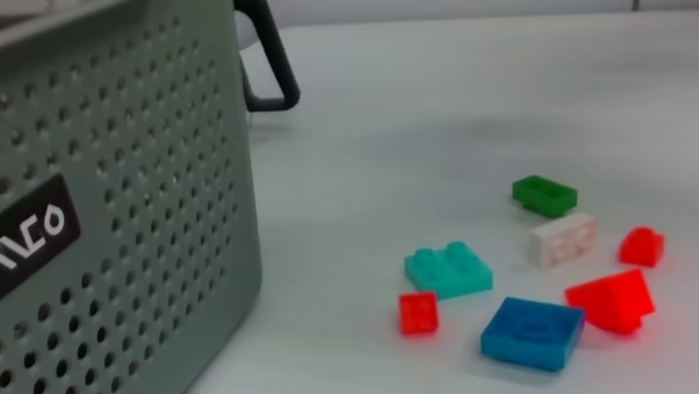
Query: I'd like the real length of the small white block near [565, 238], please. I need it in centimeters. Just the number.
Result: 3.4
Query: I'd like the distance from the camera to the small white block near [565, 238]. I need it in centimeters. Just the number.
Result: 38.9
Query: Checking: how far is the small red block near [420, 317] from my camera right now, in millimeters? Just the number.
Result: 352
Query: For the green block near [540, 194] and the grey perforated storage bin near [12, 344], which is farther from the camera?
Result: green block
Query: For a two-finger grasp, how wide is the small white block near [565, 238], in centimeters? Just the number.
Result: 2.0
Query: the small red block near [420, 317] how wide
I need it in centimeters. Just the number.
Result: 1.5
